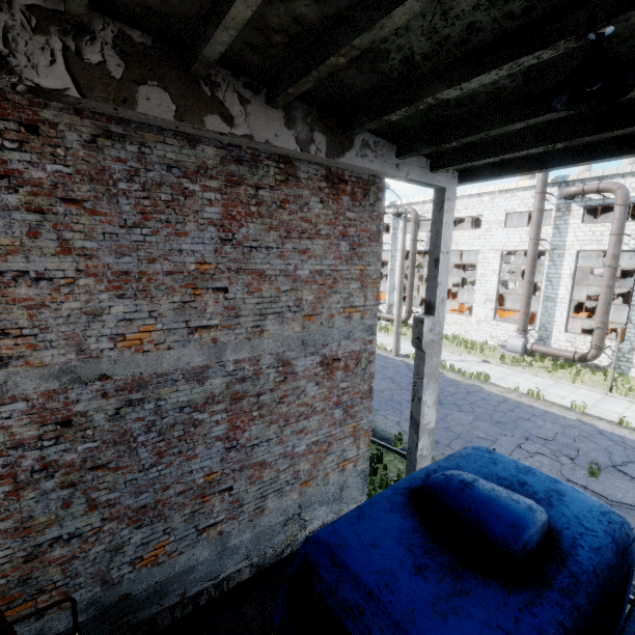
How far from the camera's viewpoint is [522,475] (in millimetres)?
3728

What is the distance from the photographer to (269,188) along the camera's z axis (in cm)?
540

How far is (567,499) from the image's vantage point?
11.0ft

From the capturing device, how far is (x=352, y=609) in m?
2.46

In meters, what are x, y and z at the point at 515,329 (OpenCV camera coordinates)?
(13.90, 0.82, 23.13)

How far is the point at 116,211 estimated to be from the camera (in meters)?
4.27

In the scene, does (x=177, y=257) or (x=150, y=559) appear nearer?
(x=177, y=257)

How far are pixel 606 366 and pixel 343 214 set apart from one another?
2138 cm

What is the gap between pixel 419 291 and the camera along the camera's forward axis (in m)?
45.8

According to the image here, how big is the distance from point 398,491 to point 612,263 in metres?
21.1

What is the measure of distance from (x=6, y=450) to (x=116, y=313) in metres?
1.99

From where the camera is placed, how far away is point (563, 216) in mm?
20214

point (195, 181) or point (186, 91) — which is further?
point (195, 181)

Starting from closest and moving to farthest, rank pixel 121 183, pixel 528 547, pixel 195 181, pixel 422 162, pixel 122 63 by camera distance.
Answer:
pixel 528 547 → pixel 122 63 → pixel 121 183 → pixel 195 181 → pixel 422 162

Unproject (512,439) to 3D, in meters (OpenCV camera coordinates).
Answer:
(6.77, 4.23, 11.47)

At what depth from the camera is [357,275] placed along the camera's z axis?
6.82 metres

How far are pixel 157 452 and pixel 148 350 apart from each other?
1.61 meters

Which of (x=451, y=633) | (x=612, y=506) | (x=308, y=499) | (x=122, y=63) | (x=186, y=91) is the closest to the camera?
(x=451, y=633)

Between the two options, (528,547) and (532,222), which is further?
(532,222)

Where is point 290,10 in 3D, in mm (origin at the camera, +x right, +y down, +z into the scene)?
(-259, -2900, 3120)

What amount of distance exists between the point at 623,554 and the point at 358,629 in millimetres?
2527

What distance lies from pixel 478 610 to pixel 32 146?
5.98m

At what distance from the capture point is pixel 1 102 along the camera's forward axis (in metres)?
3.53
